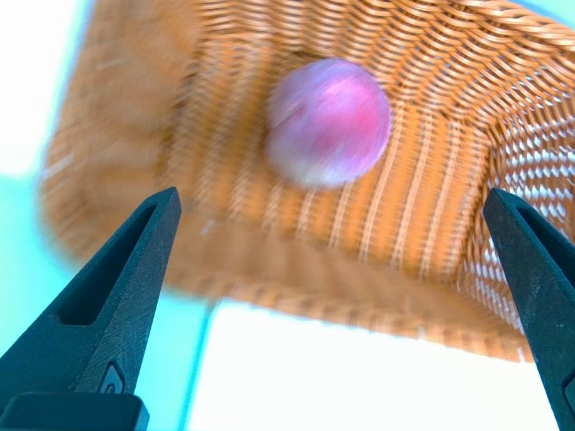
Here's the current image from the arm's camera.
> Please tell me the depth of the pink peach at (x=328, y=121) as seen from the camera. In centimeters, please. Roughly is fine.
approx. 22 cm
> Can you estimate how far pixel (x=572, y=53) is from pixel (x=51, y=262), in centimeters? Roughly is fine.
approx. 34 cm
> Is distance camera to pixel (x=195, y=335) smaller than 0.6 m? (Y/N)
Y
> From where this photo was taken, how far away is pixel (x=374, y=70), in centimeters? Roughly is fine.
approx. 28 cm
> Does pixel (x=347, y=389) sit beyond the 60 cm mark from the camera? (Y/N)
N
